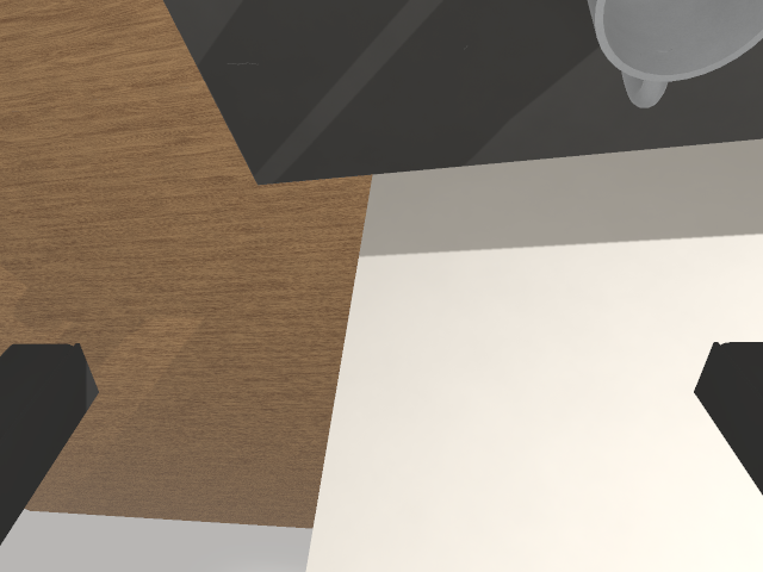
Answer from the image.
gripper advance to level with point (391,145)	0.32m.
point (310,165) sideways correction	Left 0.06m.
hand lateral shift for point (682,98)	Right 0.18m.
lens-to-point (682,98) distance	0.34m.
